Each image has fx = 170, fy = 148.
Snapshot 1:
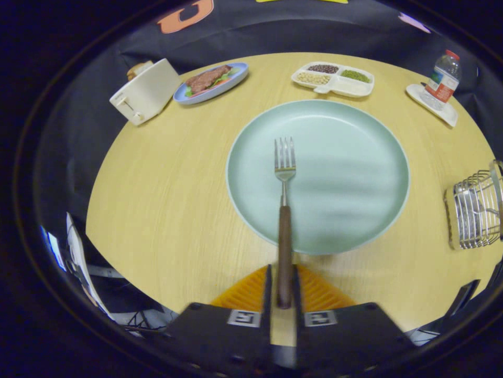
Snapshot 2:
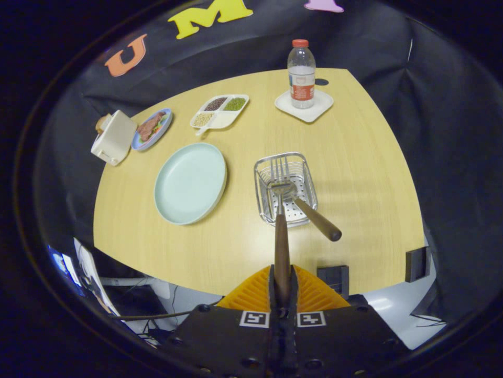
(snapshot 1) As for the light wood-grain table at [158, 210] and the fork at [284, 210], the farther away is the light wood-grain table.
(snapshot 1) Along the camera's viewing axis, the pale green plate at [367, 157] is 16.4 centimetres out.
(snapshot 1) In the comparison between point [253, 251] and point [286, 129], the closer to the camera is point [253, 251].
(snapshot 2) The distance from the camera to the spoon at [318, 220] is 14.2 centimetres.
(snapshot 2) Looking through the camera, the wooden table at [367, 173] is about 28.0 centimetres away.
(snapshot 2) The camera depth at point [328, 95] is 38.0 centimetres.
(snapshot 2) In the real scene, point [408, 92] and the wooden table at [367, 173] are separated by 72.9 centimetres, point to point.
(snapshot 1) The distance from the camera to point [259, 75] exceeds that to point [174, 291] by 16.1 centimetres.
